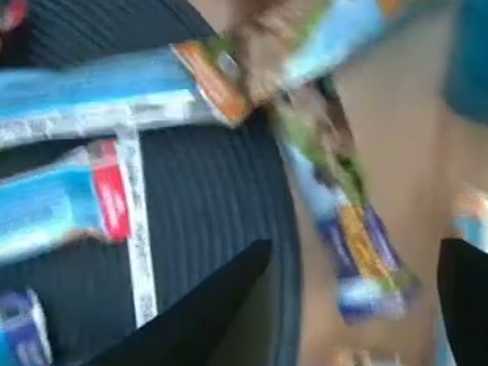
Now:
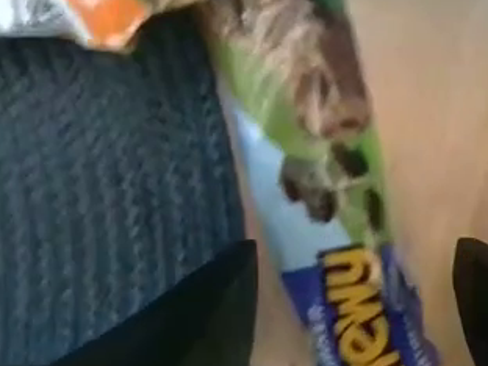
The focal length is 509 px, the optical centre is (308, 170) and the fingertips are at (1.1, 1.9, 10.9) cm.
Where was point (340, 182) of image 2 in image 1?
[340, 173]
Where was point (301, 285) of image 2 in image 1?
[326, 229]
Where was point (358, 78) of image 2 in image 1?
[346, 126]
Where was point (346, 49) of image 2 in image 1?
[339, 112]
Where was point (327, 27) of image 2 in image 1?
[328, 102]
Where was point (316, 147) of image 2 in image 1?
[328, 157]
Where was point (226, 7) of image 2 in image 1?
[283, 105]
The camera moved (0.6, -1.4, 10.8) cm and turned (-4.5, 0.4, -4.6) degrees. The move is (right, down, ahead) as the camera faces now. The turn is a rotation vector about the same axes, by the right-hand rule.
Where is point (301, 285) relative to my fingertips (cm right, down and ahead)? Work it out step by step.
In image 1: (326, 229)
Lens distortion: small
Without the rotation = (326, 229) rotated by (4.5, -0.4, 4.6) degrees = (319, 190)
Parallax in y = 190 − 285 = -95 px
Pixels from centre = 190 − 170 = 20 px
Depth = (focal length × move down − pixels from centre × move ahead) / parallax = (509 × (-1.4) − 20 × 10.8) / (-95) = (-712.6 − 216) / (-95) = -928.6 / (-95) = 9.8 cm
Right of the camera = (x − centre x) × depth / focal length = (301 − 308) × 9.8 / 509 = -0.1 cm
Down from the camera = (y − centre y) × depth / focal length = (285 − 170) × 9.8 / 509 = 2.2 cm
From the fingertips = (right, down, depth) − fingertips = (-0.1, 2.2, 9.8) − (1.1, 1.9, 10.9) = (-1.2, 0.3, -1.1) cm
If I closed now, would that point be between the fingertips? yes
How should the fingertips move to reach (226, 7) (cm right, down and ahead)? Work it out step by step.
In image 1: (283, 105)
Lens distortion: too large to triangulate
Depth by eye ≈ 10.3 cm
Right of the camera = (x − centre x) × depth / focal length = (226 − 308) × 10.3 / 509 = -1.7 cm
Down from the camera = (y − centre y) × depth / focal length = (7 − 170) × 10.3 / 509 = -3.3 cm
From the fingertips = (right, down, depth) − fingertips = (-1.7, -3.3, 10.3) − (1.1, 1.9, 10.9) = (-2.8, -5.2, -0.6) cm
If I closed now, would that point be between the fingertips? no
